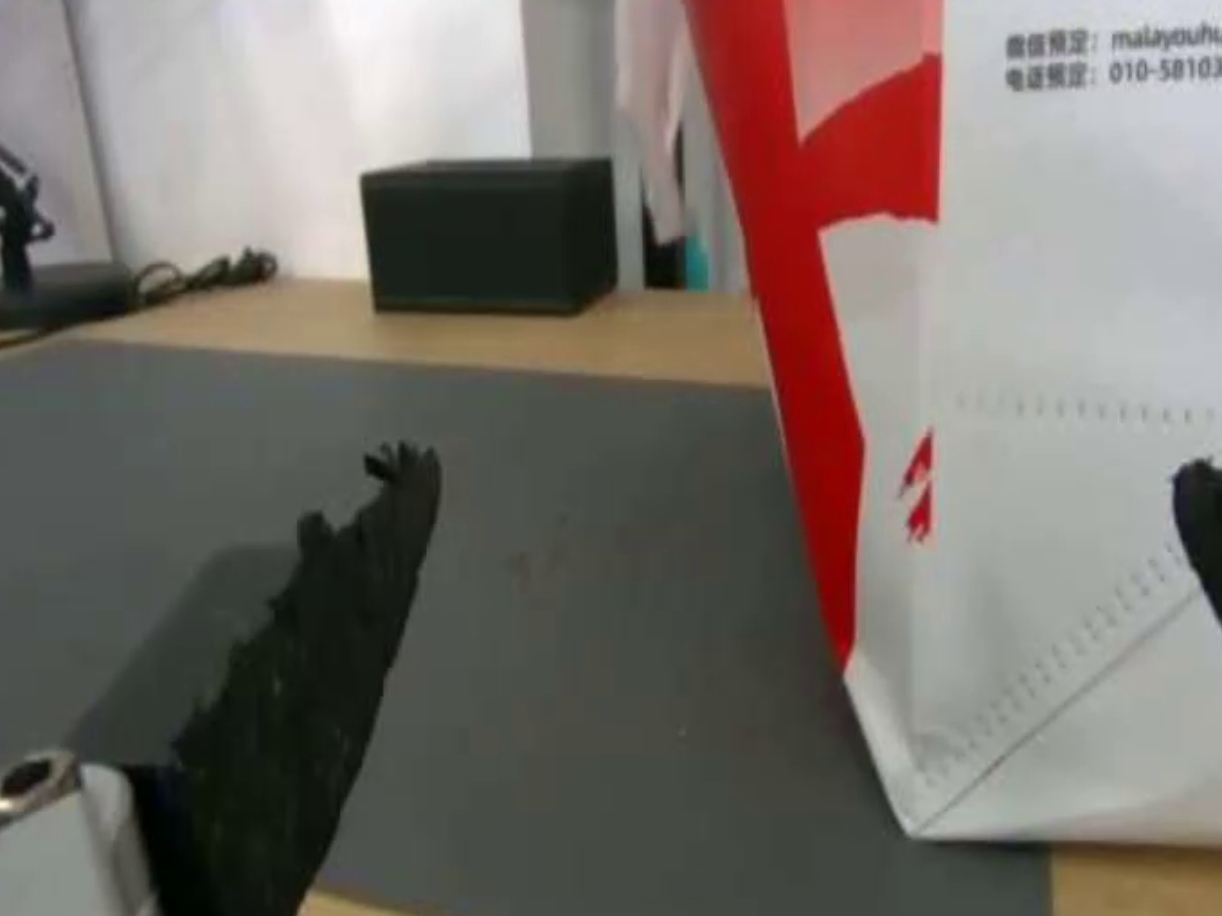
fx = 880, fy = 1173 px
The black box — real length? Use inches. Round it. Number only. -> 9
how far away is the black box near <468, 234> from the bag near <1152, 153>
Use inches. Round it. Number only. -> 27
